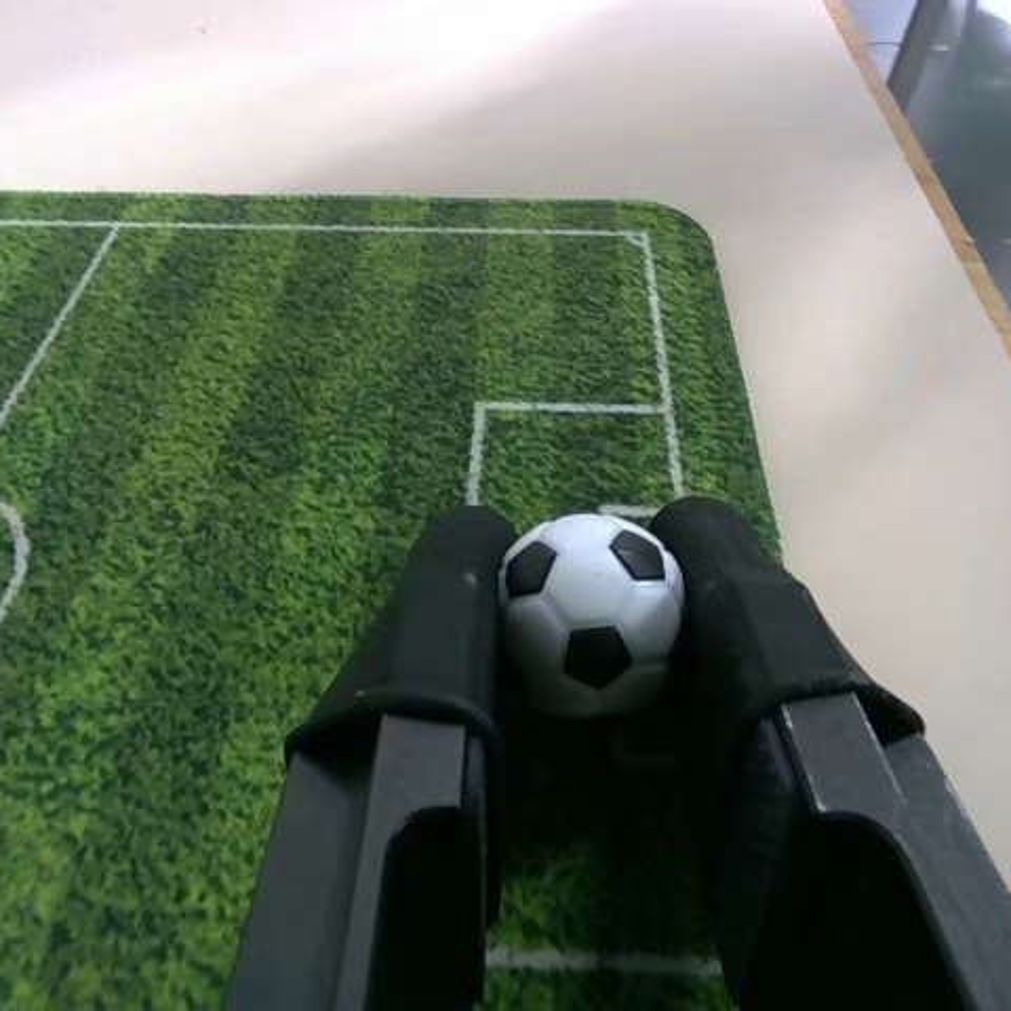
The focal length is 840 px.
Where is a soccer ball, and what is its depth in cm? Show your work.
Position in the image: (590, 584)
Opposite edges: (585, 514), (601, 715)
Size in the image = sqrt((601 - 585)^2 + (715 - 514)^2) = 202 px
Real size: about 2.0 cm
Depth = focal length * real size / size in the image = 840 * 2.0 / 202 = 8.3 cm
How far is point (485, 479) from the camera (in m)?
0.120
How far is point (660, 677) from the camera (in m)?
0.079
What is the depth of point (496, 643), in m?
0.073
